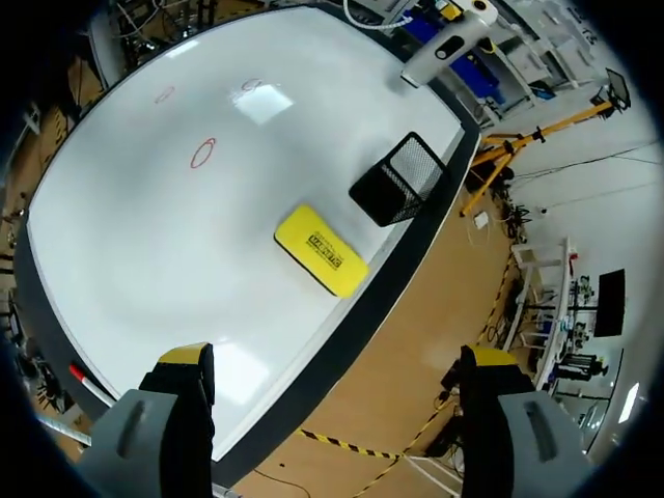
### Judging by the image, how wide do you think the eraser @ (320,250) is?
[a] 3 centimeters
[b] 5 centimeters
[b]

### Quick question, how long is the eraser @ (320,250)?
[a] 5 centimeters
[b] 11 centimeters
[b]

